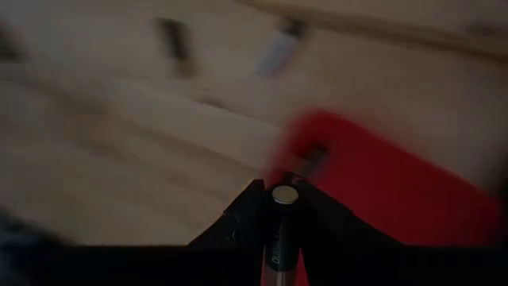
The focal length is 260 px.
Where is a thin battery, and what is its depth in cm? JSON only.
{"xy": [288, 36], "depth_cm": 19.9}
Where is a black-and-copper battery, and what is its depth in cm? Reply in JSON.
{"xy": [281, 246], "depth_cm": 8.3}
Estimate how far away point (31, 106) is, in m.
0.30
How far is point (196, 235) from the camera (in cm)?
28.8
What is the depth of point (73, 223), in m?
0.35
